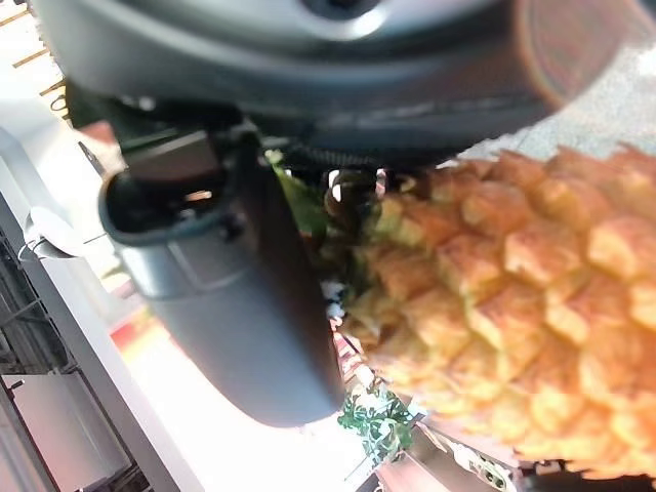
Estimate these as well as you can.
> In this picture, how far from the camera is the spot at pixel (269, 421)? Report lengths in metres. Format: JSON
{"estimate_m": 0.09}
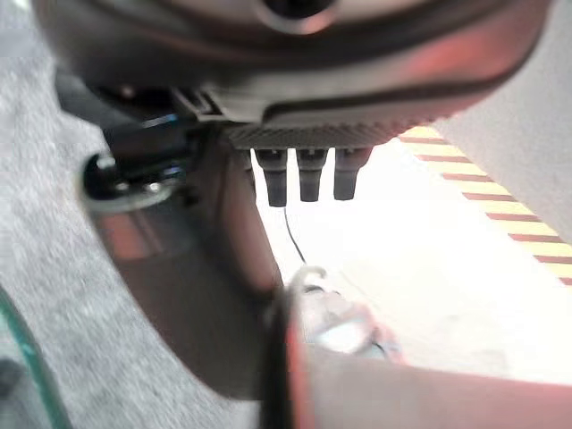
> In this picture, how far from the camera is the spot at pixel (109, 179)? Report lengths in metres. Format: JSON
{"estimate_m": 0.06}
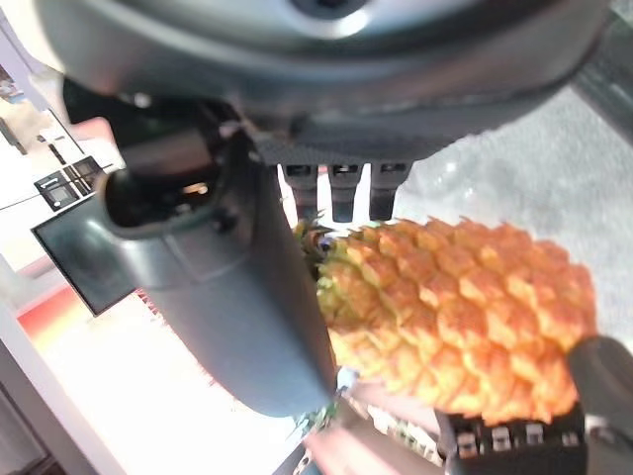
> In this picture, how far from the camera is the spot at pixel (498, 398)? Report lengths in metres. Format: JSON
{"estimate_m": 0.14}
